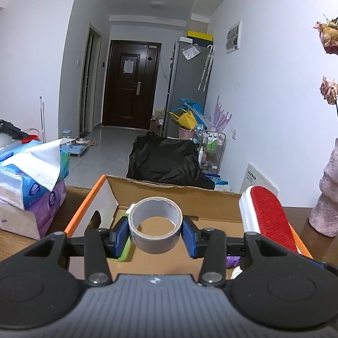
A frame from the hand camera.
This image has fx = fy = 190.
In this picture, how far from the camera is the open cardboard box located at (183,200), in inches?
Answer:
14.5
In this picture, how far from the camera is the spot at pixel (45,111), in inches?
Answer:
83.4
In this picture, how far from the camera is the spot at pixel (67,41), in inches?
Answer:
74.3
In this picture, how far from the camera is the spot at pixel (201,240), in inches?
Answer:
4.2
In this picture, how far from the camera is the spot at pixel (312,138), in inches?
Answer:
29.6
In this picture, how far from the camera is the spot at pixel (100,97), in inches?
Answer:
158.3
